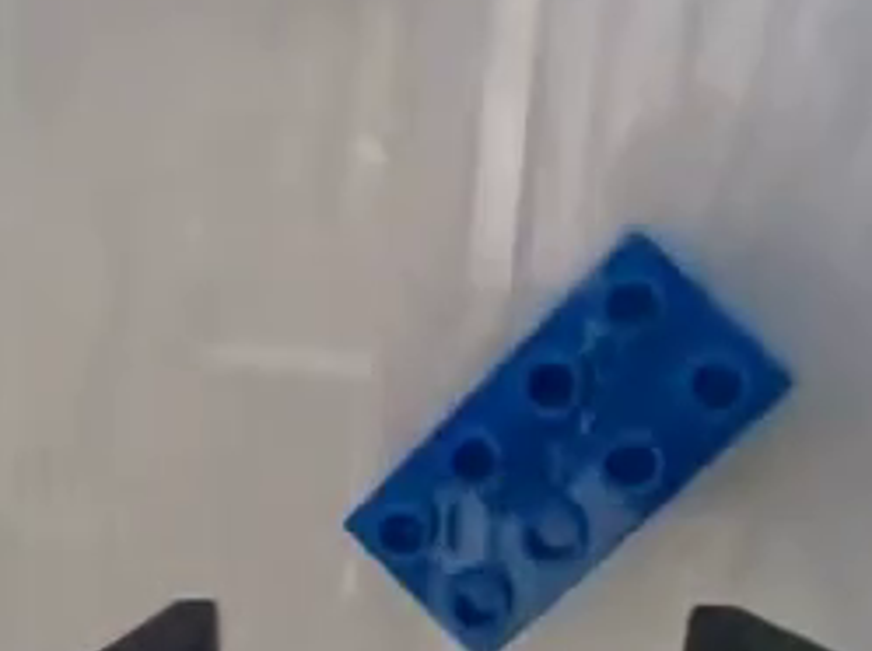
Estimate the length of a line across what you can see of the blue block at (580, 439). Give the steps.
True size ~ 6.2 cm
Opposite edges: (420, 600), (717, 303)
Size in pixels = sqrt((717 - 420)**2 + (600 - 303)**2) = 420 px
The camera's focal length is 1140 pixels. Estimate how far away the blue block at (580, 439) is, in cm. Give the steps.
Distance = focal length * true size / size in pixels = 1140 * 6.2 / 420 = 16.8 cm
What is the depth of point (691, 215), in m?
0.175
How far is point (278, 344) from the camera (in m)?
0.201
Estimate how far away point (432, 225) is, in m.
0.188
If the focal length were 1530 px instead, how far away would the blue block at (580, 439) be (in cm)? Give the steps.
Distance = focal length * true size / size in pixels = 1530 * 6.2 / 420 = 22.6 cm
